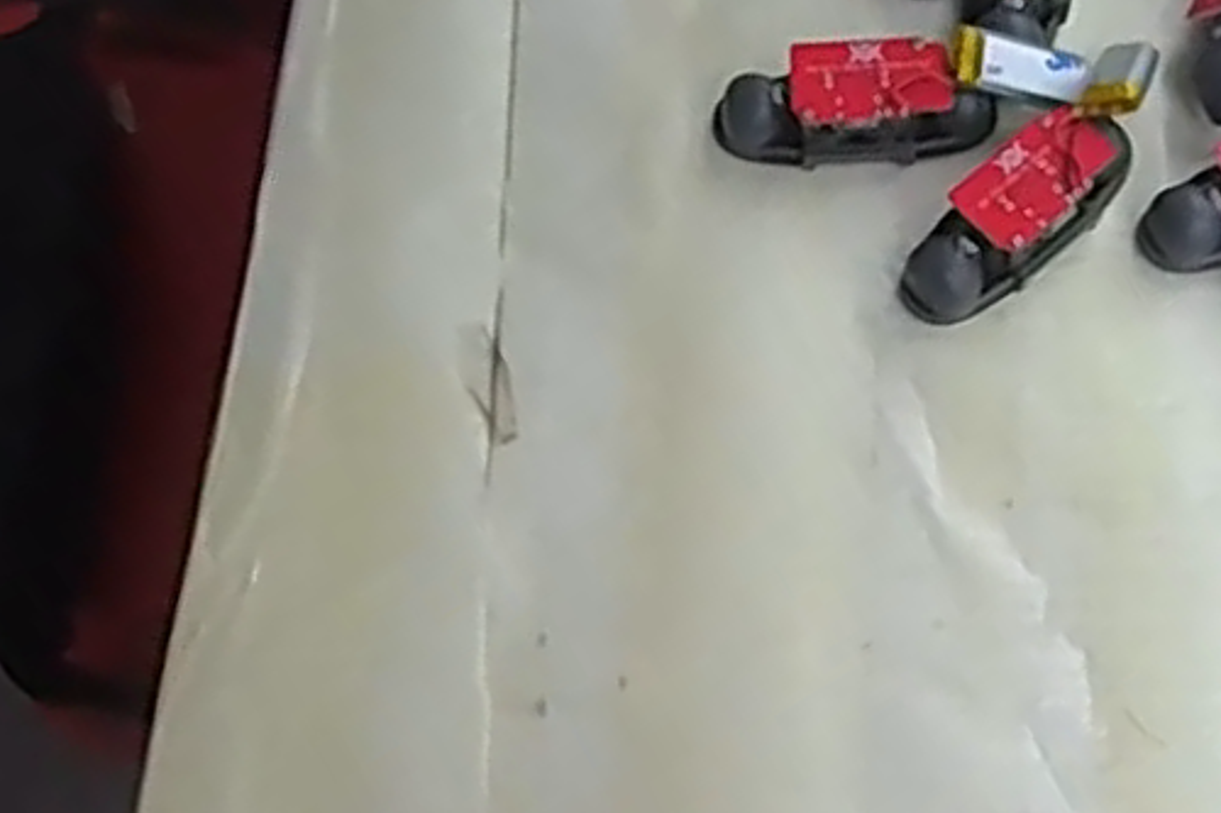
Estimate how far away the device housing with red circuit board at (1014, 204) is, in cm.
33.3
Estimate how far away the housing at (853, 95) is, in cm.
34.2
